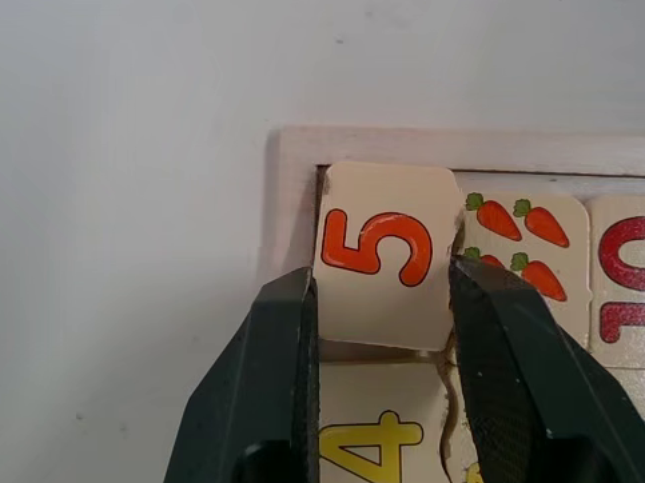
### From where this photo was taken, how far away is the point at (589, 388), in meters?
about 0.064 m

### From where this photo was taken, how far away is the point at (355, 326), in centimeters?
about 10.3 cm

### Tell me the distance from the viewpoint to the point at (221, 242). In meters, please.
about 0.112 m

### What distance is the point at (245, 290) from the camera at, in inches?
about 4.4 in

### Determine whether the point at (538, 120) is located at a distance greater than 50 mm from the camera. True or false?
true

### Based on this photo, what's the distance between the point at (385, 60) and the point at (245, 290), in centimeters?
about 5.8 cm

